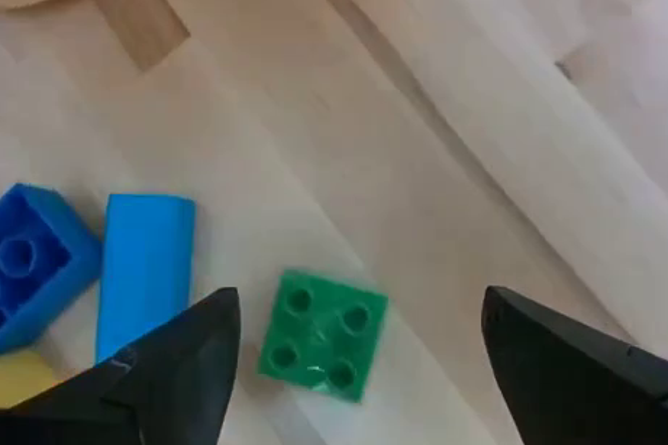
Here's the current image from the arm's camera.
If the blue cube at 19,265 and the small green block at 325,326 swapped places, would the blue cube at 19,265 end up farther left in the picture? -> no
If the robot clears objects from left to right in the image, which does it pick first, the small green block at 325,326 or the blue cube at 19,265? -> the blue cube
